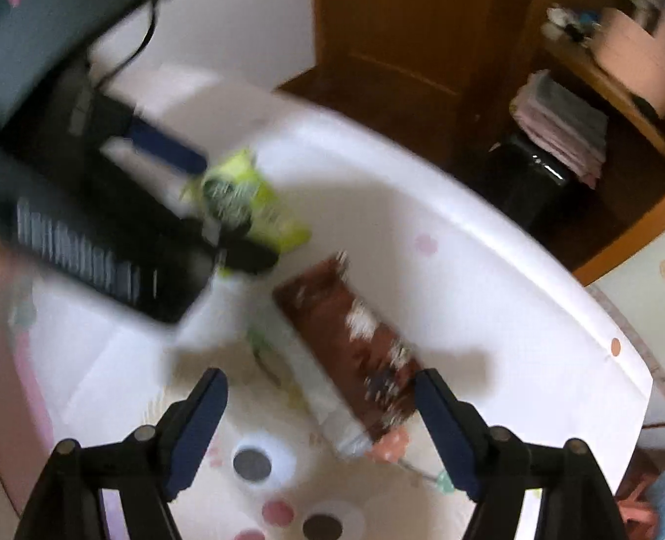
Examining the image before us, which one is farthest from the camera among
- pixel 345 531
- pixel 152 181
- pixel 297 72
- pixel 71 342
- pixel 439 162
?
pixel 297 72

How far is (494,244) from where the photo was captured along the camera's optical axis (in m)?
0.167

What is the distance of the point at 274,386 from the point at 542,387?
148 millimetres

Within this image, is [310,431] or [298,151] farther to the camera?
[298,151]

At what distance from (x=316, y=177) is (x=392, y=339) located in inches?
4.52

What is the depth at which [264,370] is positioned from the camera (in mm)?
137

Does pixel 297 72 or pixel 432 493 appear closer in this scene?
pixel 432 493

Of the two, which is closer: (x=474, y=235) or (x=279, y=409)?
(x=279, y=409)

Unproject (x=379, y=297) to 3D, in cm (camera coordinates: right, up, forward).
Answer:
(2.4, -1.4, 15.1)

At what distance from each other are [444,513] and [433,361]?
0.081 m

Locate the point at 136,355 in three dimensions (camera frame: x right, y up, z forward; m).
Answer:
(-0.109, -0.046, 0.138)

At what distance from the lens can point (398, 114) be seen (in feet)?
3.945

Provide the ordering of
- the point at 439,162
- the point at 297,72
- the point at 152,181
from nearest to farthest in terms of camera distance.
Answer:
the point at 152,181, the point at 439,162, the point at 297,72

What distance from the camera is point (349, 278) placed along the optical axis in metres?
0.154

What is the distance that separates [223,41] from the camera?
812 mm

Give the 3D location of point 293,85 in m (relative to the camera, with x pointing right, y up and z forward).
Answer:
(-0.178, 0.909, 1.267)

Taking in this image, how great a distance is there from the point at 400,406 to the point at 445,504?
2.71 inches

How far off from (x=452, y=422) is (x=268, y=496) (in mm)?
96

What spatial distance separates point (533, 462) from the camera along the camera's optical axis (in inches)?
2.22

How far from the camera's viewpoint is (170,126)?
0.218 metres

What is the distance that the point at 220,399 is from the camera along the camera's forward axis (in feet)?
0.333

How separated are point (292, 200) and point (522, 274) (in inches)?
5.83

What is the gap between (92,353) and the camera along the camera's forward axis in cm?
13.7
